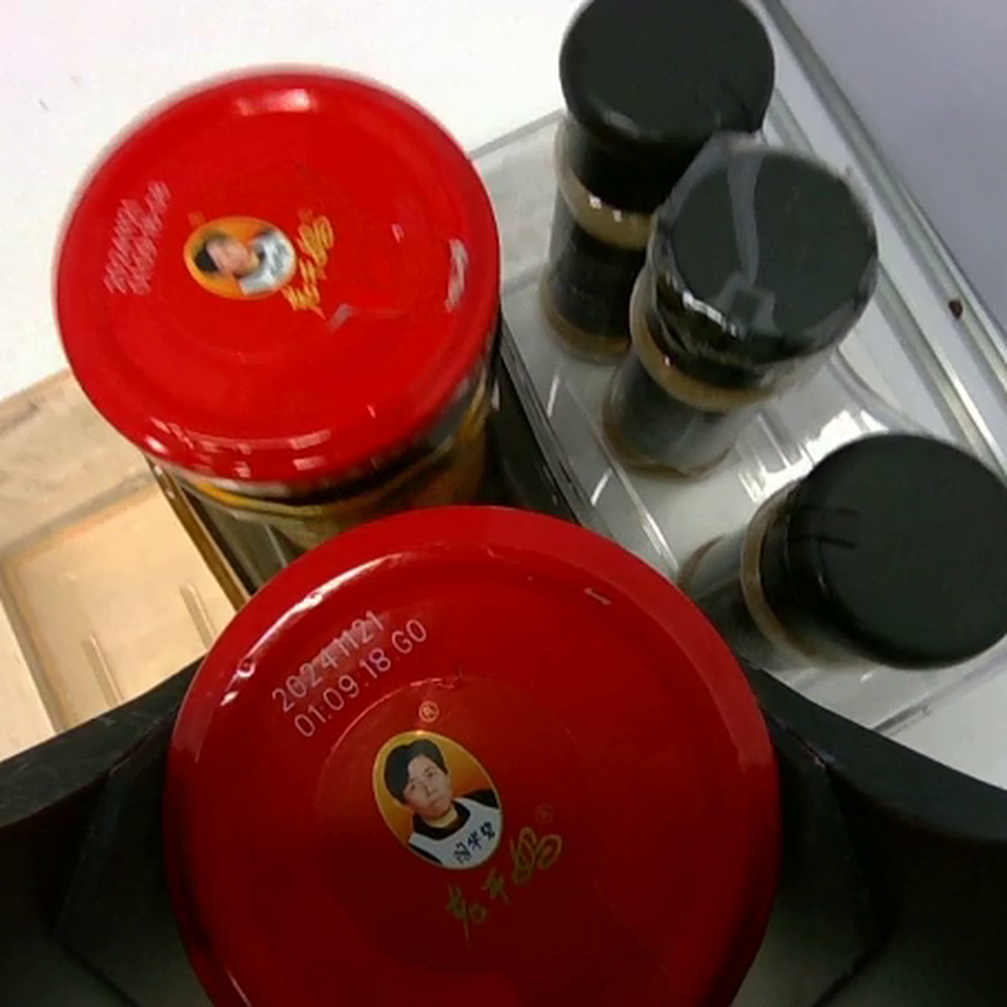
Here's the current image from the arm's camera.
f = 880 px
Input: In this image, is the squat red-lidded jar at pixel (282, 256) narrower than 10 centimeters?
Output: yes
